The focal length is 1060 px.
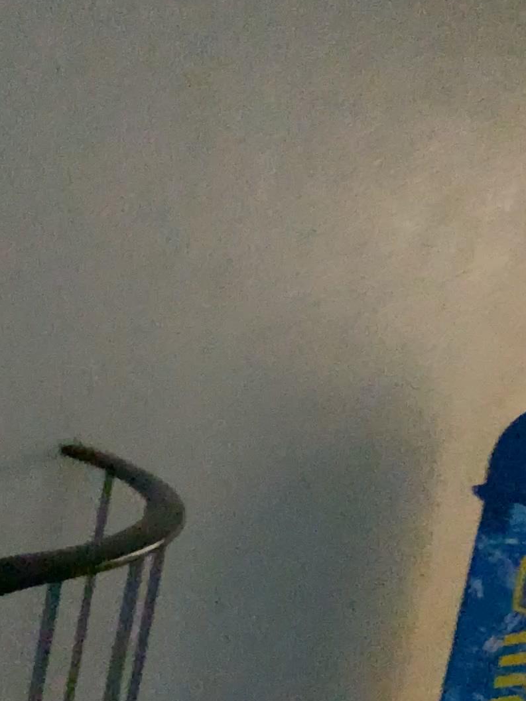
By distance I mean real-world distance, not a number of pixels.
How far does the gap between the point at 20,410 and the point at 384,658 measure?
147cm

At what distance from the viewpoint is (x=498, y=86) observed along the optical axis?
252 centimetres

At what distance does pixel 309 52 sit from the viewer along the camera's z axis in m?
1.94

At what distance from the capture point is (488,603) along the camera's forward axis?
7.94 feet

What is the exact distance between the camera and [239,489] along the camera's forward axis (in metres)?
2.03

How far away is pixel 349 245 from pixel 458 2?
1.90 feet

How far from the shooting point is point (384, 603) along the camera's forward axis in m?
2.60

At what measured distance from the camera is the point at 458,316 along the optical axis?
260 centimetres

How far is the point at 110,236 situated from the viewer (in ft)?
5.36

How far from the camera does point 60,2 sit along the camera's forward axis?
1473mm

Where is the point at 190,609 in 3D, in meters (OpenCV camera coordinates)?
(-0.14, 0.49, 1.97)

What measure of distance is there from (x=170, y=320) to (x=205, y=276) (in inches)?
4.2

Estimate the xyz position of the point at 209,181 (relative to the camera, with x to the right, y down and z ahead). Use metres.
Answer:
(-0.09, -0.28, 1.80)

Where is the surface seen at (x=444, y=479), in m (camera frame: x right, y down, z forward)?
(0.45, 0.33, 2.70)

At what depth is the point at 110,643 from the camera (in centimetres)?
162
